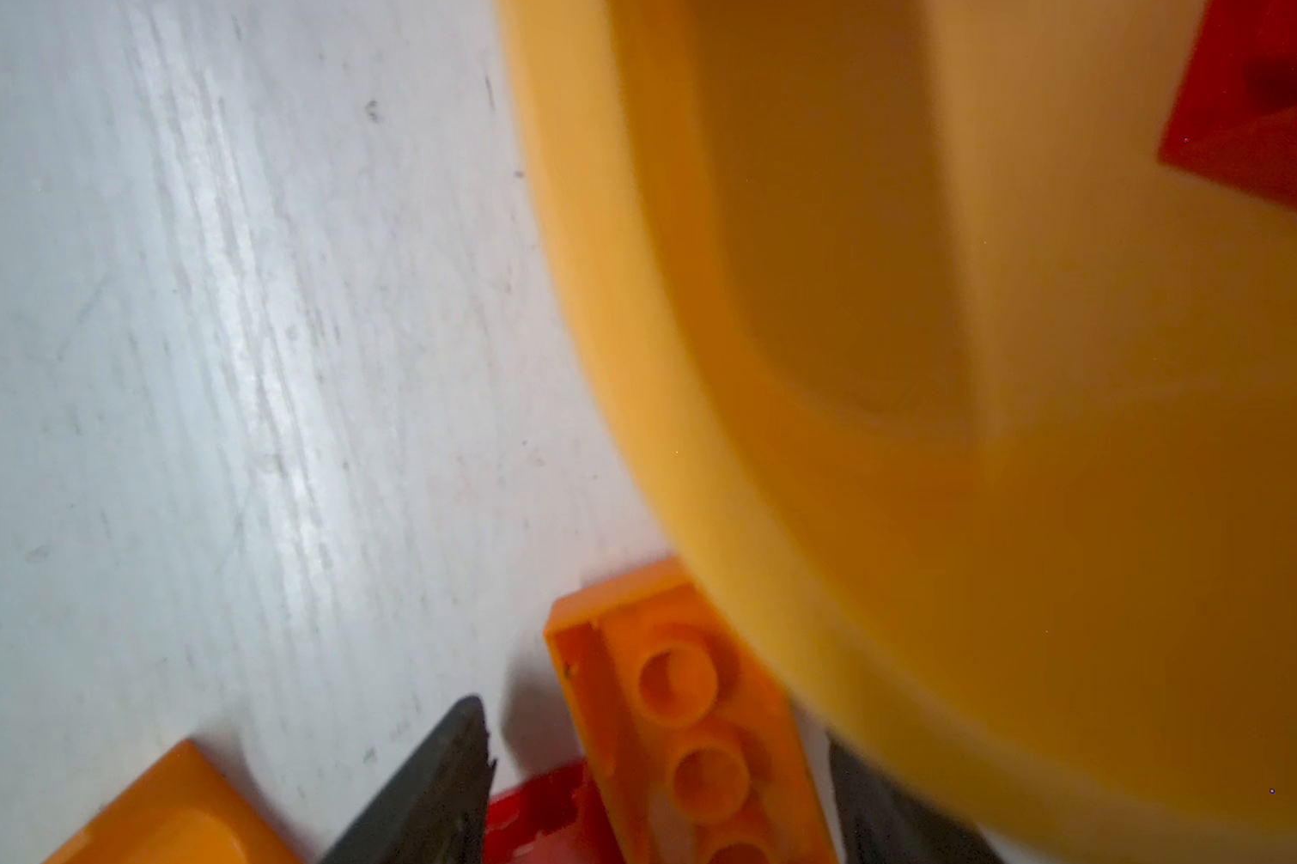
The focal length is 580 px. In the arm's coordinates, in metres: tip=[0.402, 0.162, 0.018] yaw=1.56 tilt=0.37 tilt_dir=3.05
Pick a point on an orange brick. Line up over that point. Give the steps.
Orange brick: pixel (680, 708)
Spot straight below the gripper: (645, 727)
Error right in the image ~ 0.006 m
Error up in the image ~ 0.005 m
Image right, in the arm's axes = (cos(yaw), sin(yaw)) = (cos(1.56), sin(1.56)) = (0.011, 1.000)
Image up, in the arm's axes = (-sin(yaw), cos(yaw)) = (-1.000, 0.011)
Move = error right * image right + error up * image up = 0.006 * (0.011, 1.000) + 0.005 * (-1.000, 0.011) = (-0.005, 0.006) m
Goal = tip + move = (0.402, 0.162) + (-0.005, 0.006) = (0.397, 0.168) m
Length of the move = sqrt((-0.005)**2 + 0.006**2) = 0.008 m
Lined up to begin with (within 0.02 m)? 0.008 < 0.02, so yes
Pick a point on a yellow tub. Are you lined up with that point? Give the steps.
Yellow tub: pixel (1041, 418)
Spot straight below the gripper: (645, 727)
Error right in the image ~ 0.064 m
Error up in the image ~ 0.047 m
Image right, in the arm's axes = (cos(yaw), sin(yaw)) = (cos(1.56), sin(1.56)) = (0.011, 1.000)
Image up, in the arm's axes = (-sin(yaw), cos(yaw)) = (-1.000, 0.011)
Move = error right * image right + error up * image up = 0.064 * (0.011, 1.000) + 0.047 * (-1.000, 0.011) = (-0.046, 0.065) m
Goal = tip + move = (0.402, 0.162) + (-0.046, 0.065) = (0.356, 0.227) m
Length of the move = sqrt((-0.046)**2 + 0.065**2) = 0.080 m
Lined up (within 0.02 m)? 0.080 >= 0.02, so no
